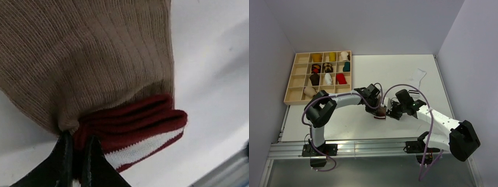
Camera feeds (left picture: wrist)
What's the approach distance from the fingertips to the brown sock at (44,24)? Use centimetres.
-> 0.7 cm
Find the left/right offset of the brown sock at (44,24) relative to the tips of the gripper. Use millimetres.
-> 12 mm to the left
